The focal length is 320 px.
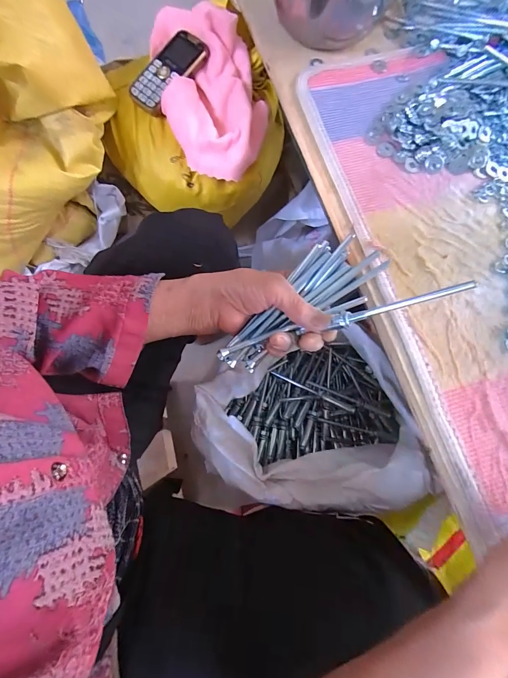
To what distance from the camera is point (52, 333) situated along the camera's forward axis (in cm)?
30.5

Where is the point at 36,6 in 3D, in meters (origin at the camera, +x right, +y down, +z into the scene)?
(-0.253, -0.384, 0.328)

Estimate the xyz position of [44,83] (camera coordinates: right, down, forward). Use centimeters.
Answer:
(-25.6, -31.0, 35.2)

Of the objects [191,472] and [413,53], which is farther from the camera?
[191,472]

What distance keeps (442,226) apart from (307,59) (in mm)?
291

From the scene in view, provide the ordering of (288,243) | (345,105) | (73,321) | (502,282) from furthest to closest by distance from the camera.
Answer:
(288,243)
(345,105)
(502,282)
(73,321)

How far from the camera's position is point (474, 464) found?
29.9 centimetres

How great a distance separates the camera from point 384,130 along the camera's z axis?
1.220ft

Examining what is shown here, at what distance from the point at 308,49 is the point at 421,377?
0.446 meters

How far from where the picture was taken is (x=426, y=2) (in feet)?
1.486

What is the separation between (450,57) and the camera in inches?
15.89

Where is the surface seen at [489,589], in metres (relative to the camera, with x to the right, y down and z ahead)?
(0.146, 0.154, 0.216)

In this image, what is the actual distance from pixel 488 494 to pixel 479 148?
14.85 inches

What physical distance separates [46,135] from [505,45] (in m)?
0.635

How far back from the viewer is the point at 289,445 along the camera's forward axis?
0.522m

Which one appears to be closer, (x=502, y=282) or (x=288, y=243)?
(x=502, y=282)

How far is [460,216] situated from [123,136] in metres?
0.485

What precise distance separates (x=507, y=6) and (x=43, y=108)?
62.2 centimetres

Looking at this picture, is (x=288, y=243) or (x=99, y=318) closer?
(x=99, y=318)

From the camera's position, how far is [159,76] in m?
0.422

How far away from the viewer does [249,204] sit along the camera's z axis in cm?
51.5

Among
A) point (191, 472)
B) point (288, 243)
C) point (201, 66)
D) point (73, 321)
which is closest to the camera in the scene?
point (73, 321)

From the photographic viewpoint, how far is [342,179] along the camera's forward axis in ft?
1.159
